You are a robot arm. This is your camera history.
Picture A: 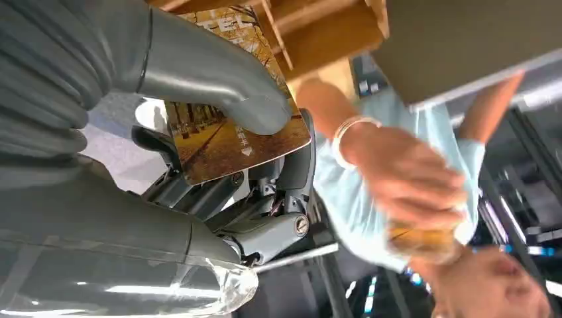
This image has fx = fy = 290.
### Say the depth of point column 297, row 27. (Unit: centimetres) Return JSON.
{"estimate_cm": 32}

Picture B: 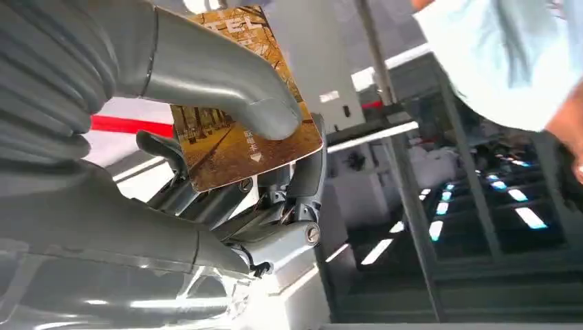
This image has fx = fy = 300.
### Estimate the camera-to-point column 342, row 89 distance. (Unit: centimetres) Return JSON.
{"estimate_cm": 107}

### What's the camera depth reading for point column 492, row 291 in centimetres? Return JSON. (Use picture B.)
{"estimate_cm": 286}

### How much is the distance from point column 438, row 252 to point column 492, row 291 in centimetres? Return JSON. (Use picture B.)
{"estimate_cm": 58}

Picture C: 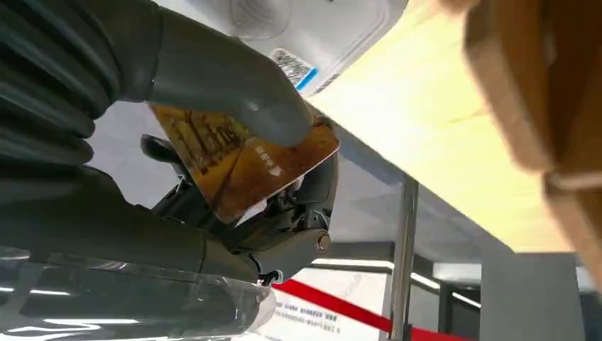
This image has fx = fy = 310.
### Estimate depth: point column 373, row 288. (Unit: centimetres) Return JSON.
{"estimate_cm": 295}

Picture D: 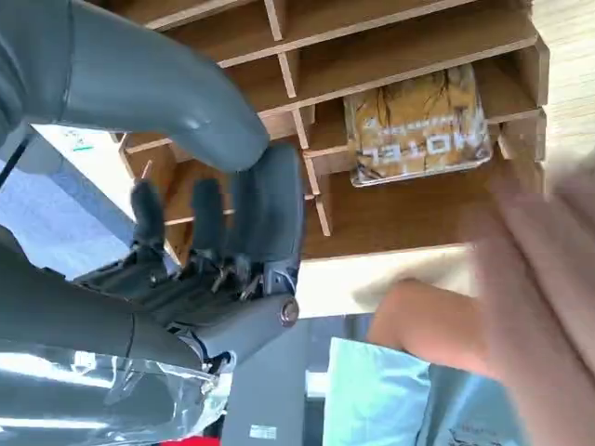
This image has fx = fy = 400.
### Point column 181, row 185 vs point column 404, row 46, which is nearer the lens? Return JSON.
{"estimate": "point column 404, row 46"}

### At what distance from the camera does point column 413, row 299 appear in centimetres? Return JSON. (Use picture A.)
{"estimate_cm": 313}

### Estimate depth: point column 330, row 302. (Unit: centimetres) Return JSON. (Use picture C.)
{"estimate_cm": 99}

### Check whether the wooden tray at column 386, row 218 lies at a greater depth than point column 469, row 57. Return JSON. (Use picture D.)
{"estimate": true}

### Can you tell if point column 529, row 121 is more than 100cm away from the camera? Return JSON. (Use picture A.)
{"estimate": true}

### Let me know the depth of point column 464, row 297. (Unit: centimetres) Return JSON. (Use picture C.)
{"estimate_cm": 358}

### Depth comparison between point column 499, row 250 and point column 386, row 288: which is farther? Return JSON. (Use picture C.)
{"estimate": "point column 386, row 288"}

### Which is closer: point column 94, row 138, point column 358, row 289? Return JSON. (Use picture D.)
{"estimate": "point column 94, row 138"}

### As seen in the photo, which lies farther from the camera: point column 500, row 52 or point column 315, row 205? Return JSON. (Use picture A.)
{"estimate": "point column 315, row 205"}

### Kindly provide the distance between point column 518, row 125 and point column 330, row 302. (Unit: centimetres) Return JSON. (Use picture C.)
{"estimate_cm": 104}

